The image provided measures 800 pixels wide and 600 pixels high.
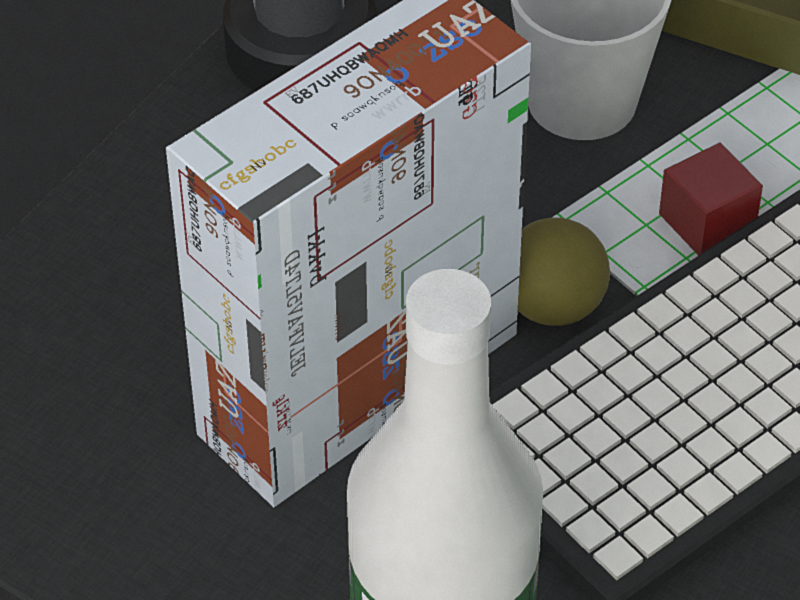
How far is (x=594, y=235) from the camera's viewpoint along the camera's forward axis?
125.0 cm

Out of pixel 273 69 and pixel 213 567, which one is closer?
pixel 213 567

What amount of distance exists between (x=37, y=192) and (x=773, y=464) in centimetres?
108.9

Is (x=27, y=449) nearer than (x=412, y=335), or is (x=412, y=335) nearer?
(x=412, y=335)

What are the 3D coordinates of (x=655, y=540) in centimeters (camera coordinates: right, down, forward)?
(11.8, 11.1, 116.3)

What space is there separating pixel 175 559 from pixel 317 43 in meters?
0.315

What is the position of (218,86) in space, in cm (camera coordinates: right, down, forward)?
(-9.9, -11.7, 137.8)

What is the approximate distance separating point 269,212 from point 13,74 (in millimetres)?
1241

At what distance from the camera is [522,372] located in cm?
123.0

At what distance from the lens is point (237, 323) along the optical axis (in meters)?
1.112

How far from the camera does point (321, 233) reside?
3.552ft

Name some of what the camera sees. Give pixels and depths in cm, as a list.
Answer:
- cube (709, 197): 127.4 cm
- box (345, 230): 109.5 cm

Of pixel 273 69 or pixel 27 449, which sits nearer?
pixel 27 449

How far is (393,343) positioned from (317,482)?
80 mm

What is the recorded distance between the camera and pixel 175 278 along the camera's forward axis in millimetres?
1291

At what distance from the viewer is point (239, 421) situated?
46.19 inches

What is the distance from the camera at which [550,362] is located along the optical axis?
1.234m

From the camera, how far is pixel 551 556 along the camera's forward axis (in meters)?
1.174
